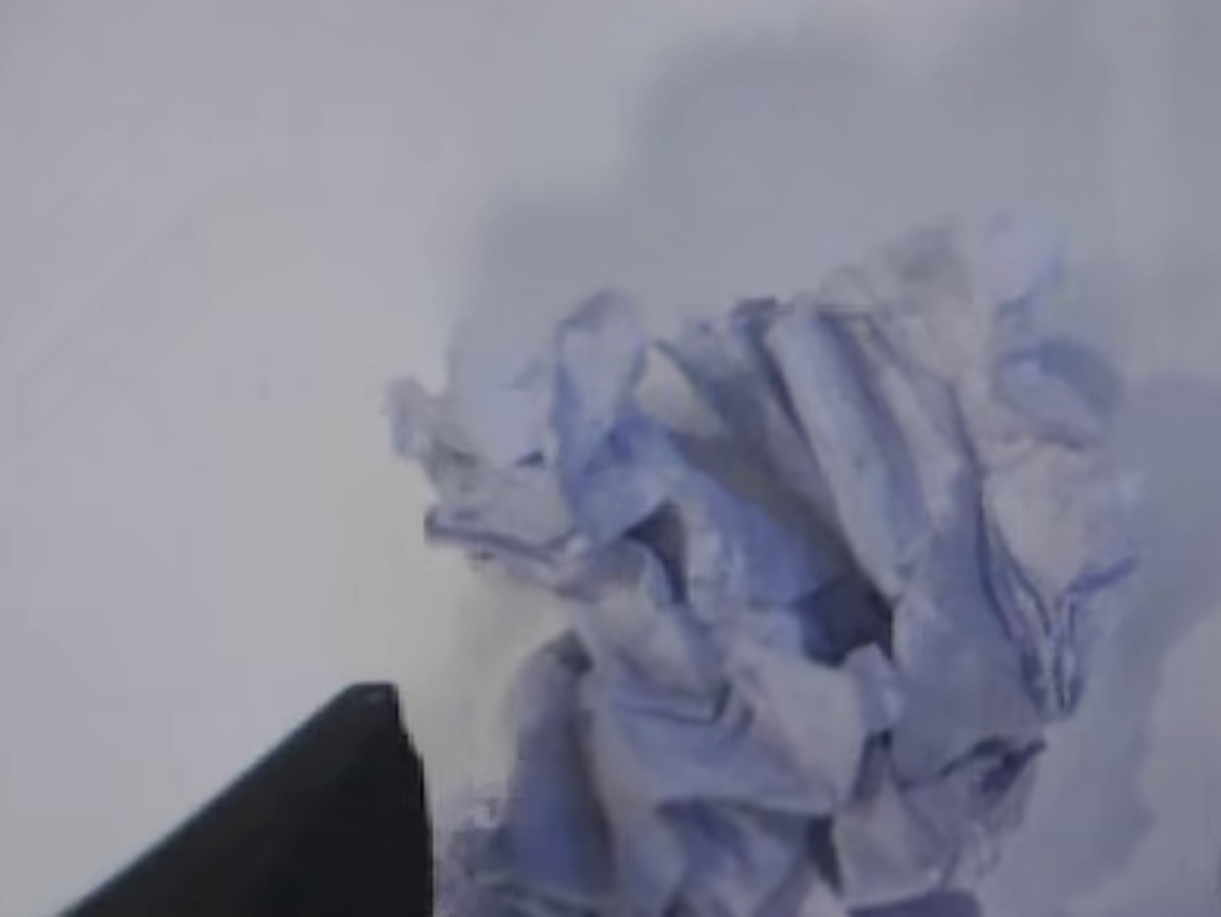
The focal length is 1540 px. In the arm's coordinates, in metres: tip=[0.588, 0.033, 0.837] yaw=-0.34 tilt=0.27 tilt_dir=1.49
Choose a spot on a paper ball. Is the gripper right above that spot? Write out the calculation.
Paper ball: at (779, 629)
Where the gripper would land: (815, 721)
Offset right in the picture: about -0.002 m
Offset up in the picture: about 0.007 m
Picture right, in the arm's axes = (cos(yaw), sin(yaw)) = (cos(-0.34), sin(-0.34)) = (0.943, -0.333)
Picture up, in the arm's axes = (-sin(yaw), cos(yaw)) = (0.333, 0.943)
Move = offset right * picture right + offset up * picture up = -0.002 * (0.943, -0.333) + 0.007 * (0.333, 0.943) = (0.000, 0.007) m
New position = tip + move = (0.588, 0.033) + (0.000, 0.007) = (0.588, 0.040) m
Distance to move = sqrt(0.000^2 + 0.007^2) = 0.007 m
Lined up (within 0.02 m)? 0.007 < 0.02, so yes
